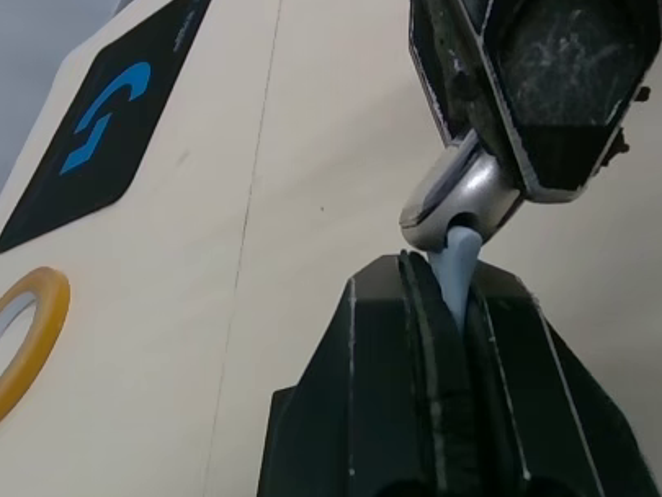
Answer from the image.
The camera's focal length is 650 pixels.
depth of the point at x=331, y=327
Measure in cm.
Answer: That's 7.1 centimetres.
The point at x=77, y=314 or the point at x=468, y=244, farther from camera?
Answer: My answer is the point at x=77, y=314.
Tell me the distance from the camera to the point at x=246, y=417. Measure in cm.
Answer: Somewhere near 28.9 centimetres.
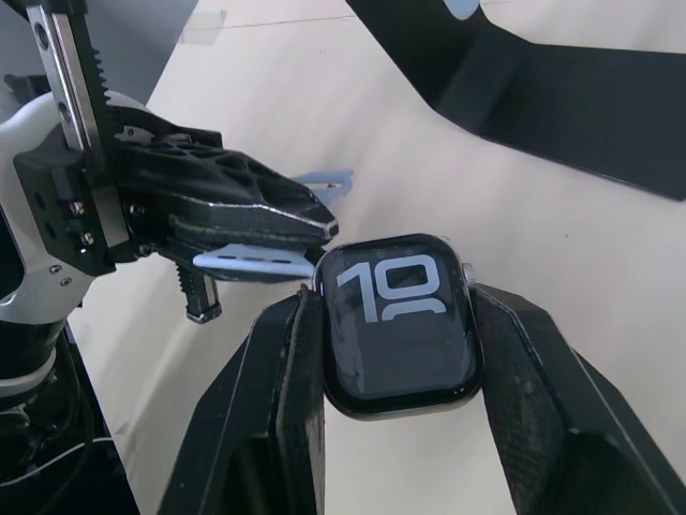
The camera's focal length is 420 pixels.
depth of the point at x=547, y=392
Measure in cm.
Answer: That's 6.0 centimetres.
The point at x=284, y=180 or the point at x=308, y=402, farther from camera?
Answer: My answer is the point at x=284, y=180.
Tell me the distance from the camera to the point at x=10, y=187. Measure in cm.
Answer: Somewhere near 13.2 centimetres.
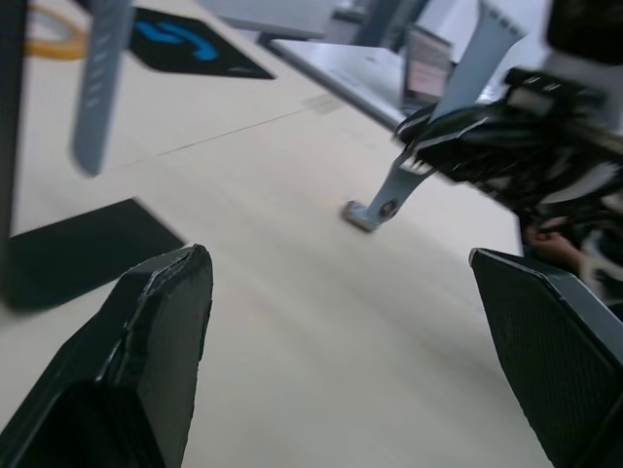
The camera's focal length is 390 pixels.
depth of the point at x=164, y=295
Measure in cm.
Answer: That's 6.6 centimetres.
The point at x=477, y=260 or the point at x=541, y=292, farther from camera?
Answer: My answer is the point at x=477, y=260.
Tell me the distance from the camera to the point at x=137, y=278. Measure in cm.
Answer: Somewhere near 7.1 centimetres.
